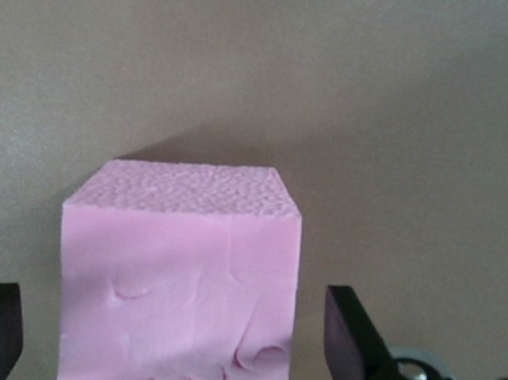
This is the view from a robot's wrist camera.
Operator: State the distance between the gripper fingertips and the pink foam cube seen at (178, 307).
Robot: About 3.8 cm straight-line.
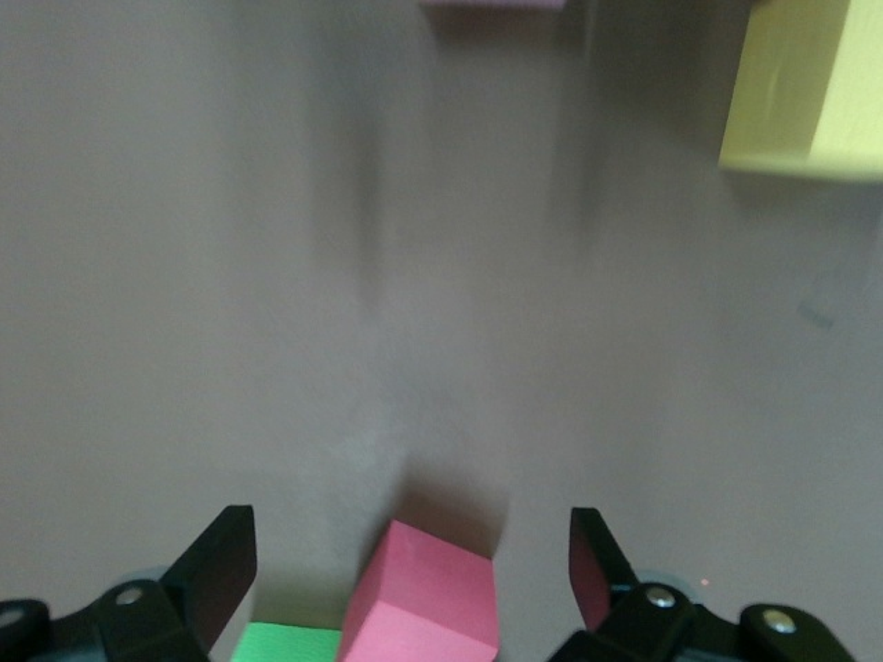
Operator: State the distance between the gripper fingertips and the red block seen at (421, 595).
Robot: About 8.9 cm straight-line.
